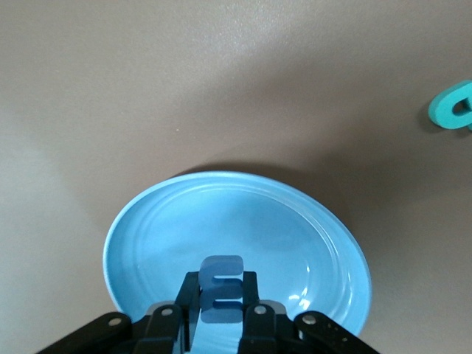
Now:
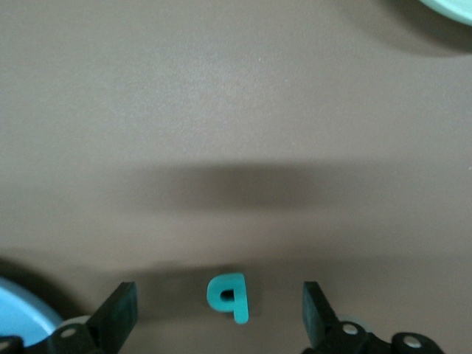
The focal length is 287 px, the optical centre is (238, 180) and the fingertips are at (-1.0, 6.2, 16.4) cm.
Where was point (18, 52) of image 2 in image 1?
out of view
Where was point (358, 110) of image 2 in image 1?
out of view
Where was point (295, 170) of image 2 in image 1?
out of view
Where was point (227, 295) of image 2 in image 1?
[458, 108]
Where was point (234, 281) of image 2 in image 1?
[466, 88]
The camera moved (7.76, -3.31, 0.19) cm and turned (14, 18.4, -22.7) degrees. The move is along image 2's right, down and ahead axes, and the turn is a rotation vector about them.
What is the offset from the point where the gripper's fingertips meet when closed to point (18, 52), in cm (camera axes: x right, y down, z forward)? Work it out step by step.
Match in image 1: out of view, so can't triangulate
Depth by eye ≈ 16.4 cm
Right of the camera ≈ -12.7 cm
Down from the camera ≈ -7.4 cm
From the fingertips = (right, down, depth) - fingertips = (-12.7, -7.4, 16.4) - (-1.0, 6.2, 16.4) = (-11.7, -13.6, 0.0) cm
Would the fingertips close on that exact spot? no
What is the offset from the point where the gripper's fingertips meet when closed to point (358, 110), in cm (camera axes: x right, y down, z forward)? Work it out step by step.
Match in image 1: out of view, so can't triangulate
Depth by eye ≈ 17.5 cm
Right of the camera = (x - centre x) * depth / focal length = (358 - 238) * 17.5 / 287 = 7.3 cm
Down from the camera = (y - centre y) * depth / focal length = (110 - 180) * 17.5 / 287 = -4.3 cm
From the fingertips = (right, down, depth) - fingertips = (7.3, -4.3, 17.5) - (-1.0, 6.2, 16.4) = (8.3, -10.5, 1.1) cm
Would the fingertips close on that exact spot? no
